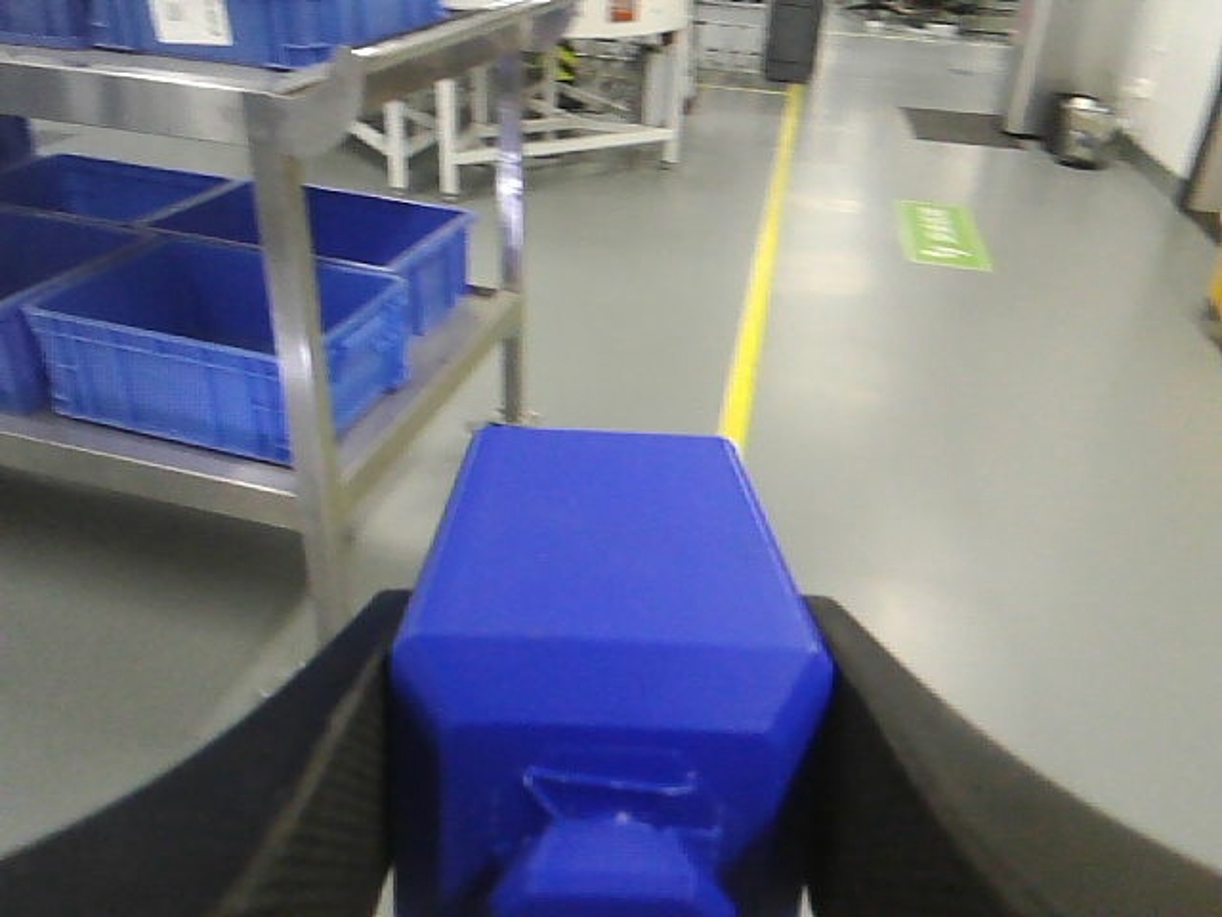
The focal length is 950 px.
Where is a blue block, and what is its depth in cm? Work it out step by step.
Location: (613, 667)
Endpoints: (392, 672), (831, 672)
Span in pixels = 831 − 392 = 439 px
True span ≈ 4.5 cm
Distance from the camera = focal length × true span / span in pixels = 950 × 4.5 / 439 = 9.7 cm
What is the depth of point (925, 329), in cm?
275.9
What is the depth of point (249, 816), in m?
0.072
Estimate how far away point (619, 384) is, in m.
2.362
